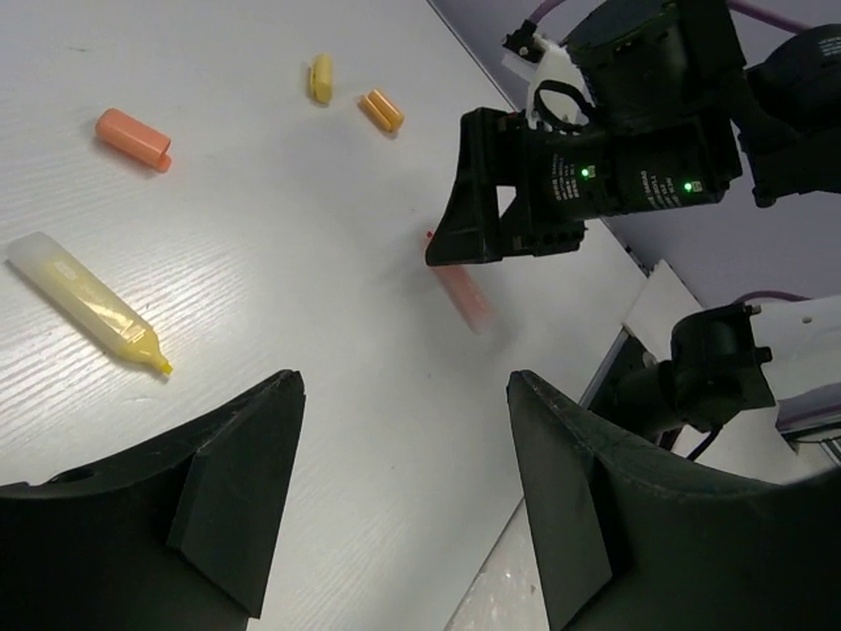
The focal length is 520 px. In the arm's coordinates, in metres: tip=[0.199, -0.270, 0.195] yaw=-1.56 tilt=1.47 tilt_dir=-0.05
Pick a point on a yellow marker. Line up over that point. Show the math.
Yellow marker: pixel (36, 255)
Spot straight below the gripper: (232, 506)
Error right in the picture ≈ -0.129 m
Error up in the picture ≈ 0.109 m
Picture right, in the arm's axes = (cos(yaw), sin(yaw)) = (cos(-1.56), sin(-1.56)) = (0.011, -1.000)
Picture up, in the arm's axes = (-sin(yaw), cos(yaw)) = (1.000, 0.011)
Move = error right × picture right + error up × picture up = -0.129 × (0.011, -1.000) + 0.109 × (1.000, 0.011) = (0.108, 0.130) m
Goal = tip + move = (0.199, -0.270) + (0.108, 0.130) = (0.307, -0.140) m
Distance to move = √(0.108² + 0.130²) = 0.169 m
Lined up before the move (within 0.02 m)? 0.169 ≥ 0.02, so no
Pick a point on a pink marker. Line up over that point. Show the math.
Pink marker: pixel (468, 299)
Spot straight below the gripper: (232, 506)
Error right in the picture ≈ 0.165 m
Error up in the picture ≈ 0.194 m
Picture right, in the arm's axes = (cos(yaw), sin(yaw)) = (cos(-1.56), sin(-1.56)) = (0.011, -1.000)
Picture up, in the arm's axes = (-sin(yaw), cos(yaw)) = (1.000, 0.011)
Move = error right × picture right + error up × picture up = 0.165 × (0.011, -1.000) + 0.194 × (1.000, 0.011) = (0.196, -0.163) m
Goal = tip + move = (0.199, -0.270) + (0.196, -0.163) = (0.395, -0.433) m
Distance to move = √(0.196² + (-0.163)²) = 0.255 m
Lined up before the move (within 0.02 m)? 0.255 ≥ 0.02, so no
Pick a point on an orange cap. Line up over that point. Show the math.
Orange cap: pixel (124, 132)
Spot straight below the gripper: (232, 506)
Error right in the picture ≈ -0.116 m
Error up in the picture ≈ 0.210 m
Picture right, in the arm's axes = (cos(yaw), sin(yaw)) = (cos(-1.56), sin(-1.56)) = (0.011, -1.000)
Picture up, in the arm's axes = (-sin(yaw), cos(yaw)) = (1.000, 0.011)
Move = error right × picture right + error up × picture up = -0.116 × (0.011, -1.000) + 0.210 × (1.000, 0.011) = (0.209, 0.118) m
Goal = tip + move = (0.199, -0.270) + (0.209, 0.118) = (0.408, -0.152) m
Distance to move = √(0.209² + 0.118²) = 0.240 m
Lined up before the move (within 0.02 m)? 0.240 ≥ 0.02, so no
